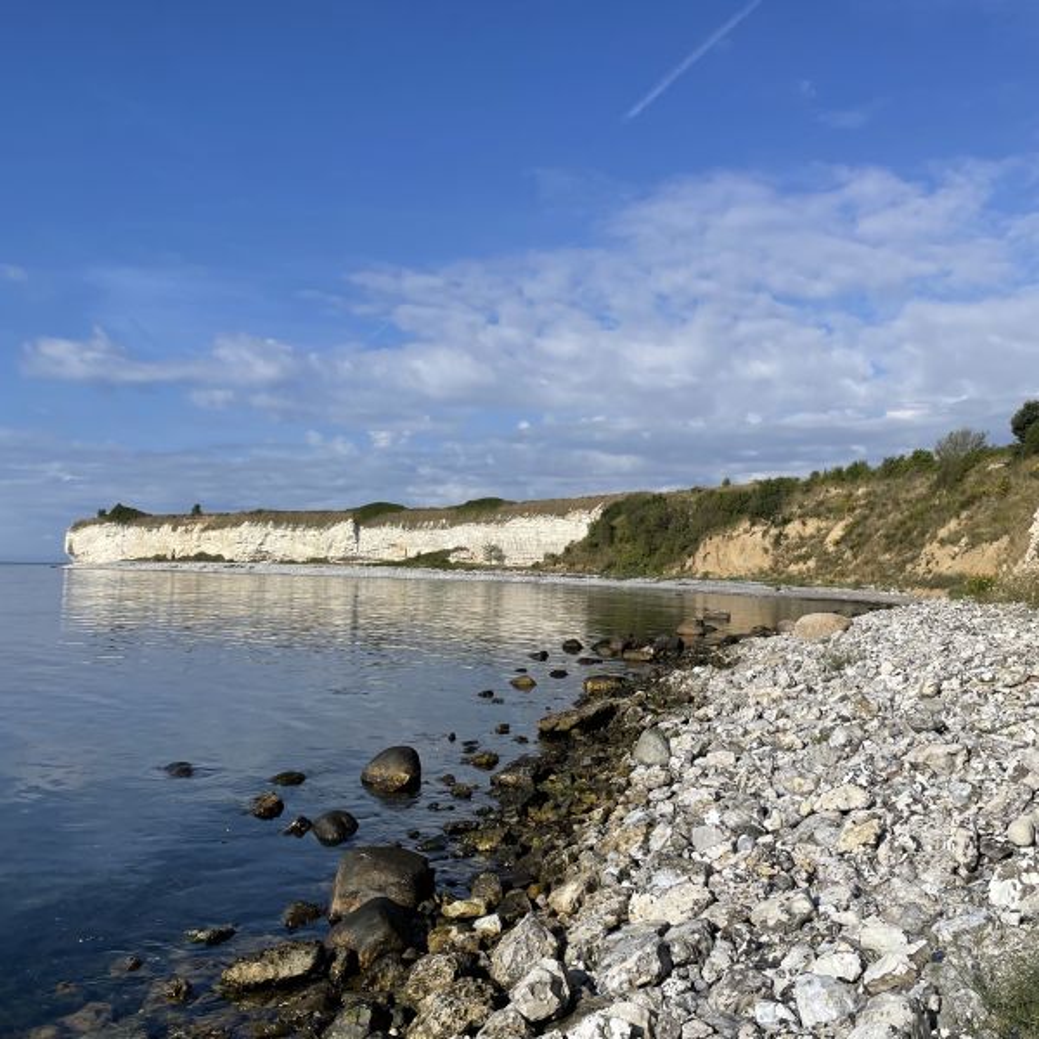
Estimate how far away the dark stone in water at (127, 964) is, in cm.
957.8
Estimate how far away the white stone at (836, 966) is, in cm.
722.3
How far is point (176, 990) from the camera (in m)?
9.03
